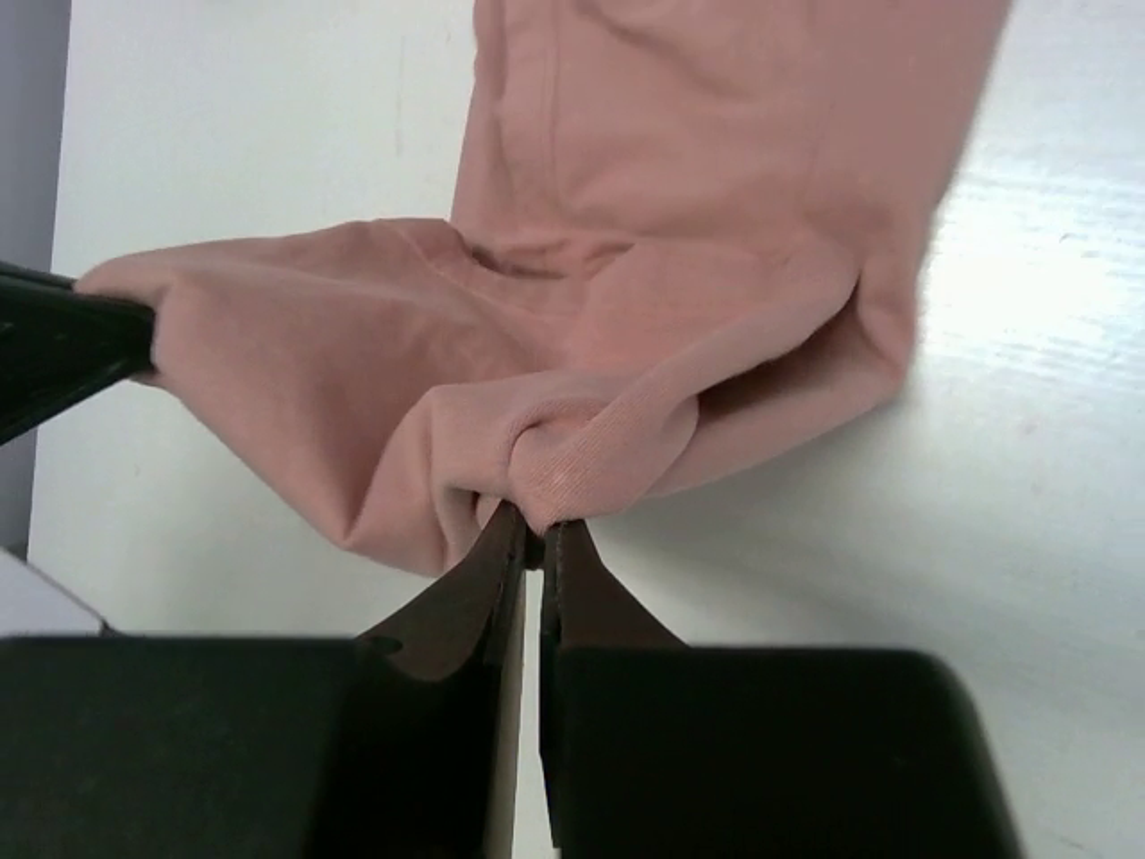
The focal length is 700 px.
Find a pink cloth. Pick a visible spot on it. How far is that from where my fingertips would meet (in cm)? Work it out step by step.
Where the fingertips would meet: pixel (543, 518), depth ≈ 14.9 cm
Pink cloth: pixel (682, 231), depth ≈ 30.2 cm
Forward = object depth - fingertip depth = 30.2 - 14.9 = 15.3 cm
Right of the fingertips ≈ 5.4 cm
Down from the fingertips ≈ -10.7 cm
Total distance = √(forward² + right² + down²) = √(15.3² + 5.4² + (-10.7)²) = 19.4 cm
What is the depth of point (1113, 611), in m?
0.239
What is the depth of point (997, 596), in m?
0.256
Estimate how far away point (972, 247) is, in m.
0.256
